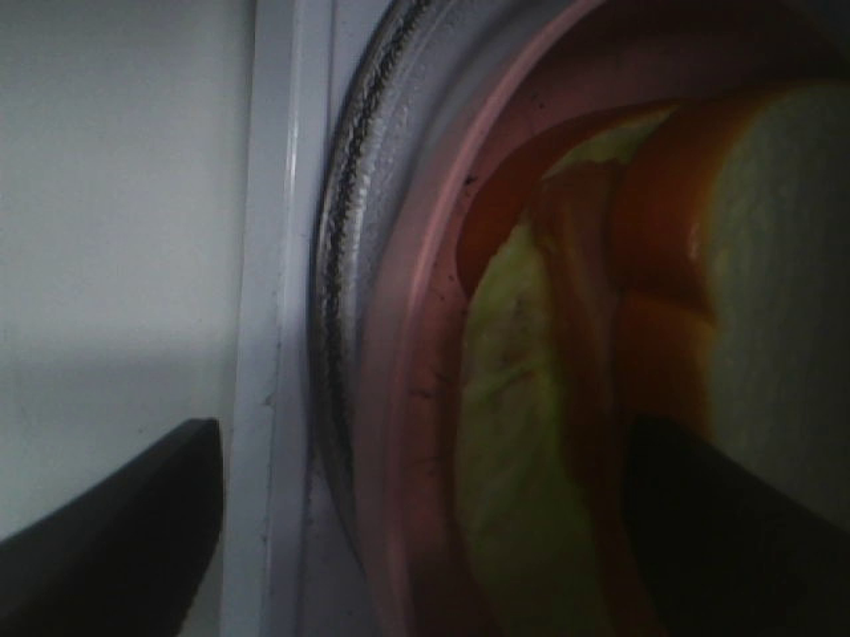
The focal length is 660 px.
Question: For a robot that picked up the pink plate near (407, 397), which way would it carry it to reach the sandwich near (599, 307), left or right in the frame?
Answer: right

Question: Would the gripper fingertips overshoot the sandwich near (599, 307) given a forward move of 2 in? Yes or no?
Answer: Yes

